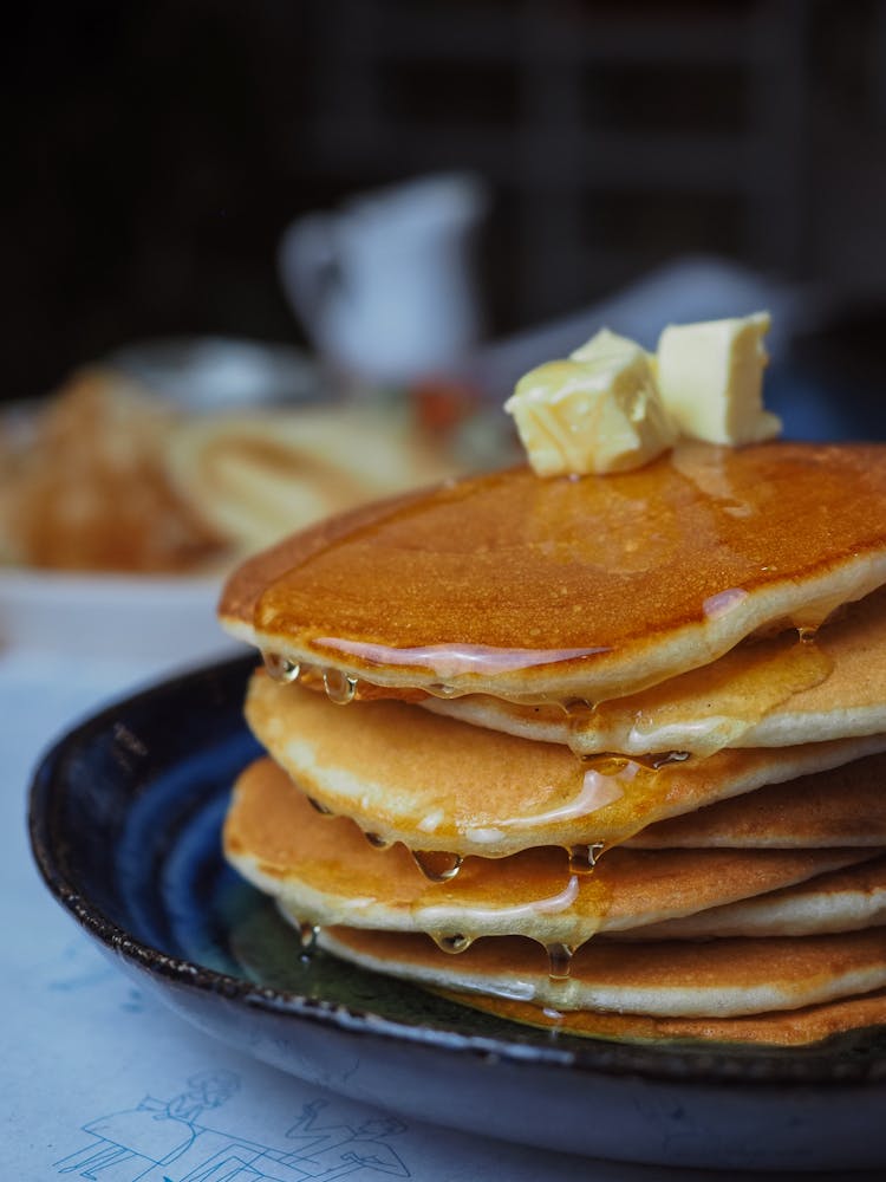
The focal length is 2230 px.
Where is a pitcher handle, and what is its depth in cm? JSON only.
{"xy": [308, 267], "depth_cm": 79.9}
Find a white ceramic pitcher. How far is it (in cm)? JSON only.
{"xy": [390, 278], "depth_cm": 78.1}
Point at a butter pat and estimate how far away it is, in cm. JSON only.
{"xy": [592, 410], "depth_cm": 40.5}
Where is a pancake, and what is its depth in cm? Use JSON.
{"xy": [484, 887], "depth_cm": 38.7}
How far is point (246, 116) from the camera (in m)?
1.029
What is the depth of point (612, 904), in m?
0.382
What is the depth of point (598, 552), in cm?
39.1
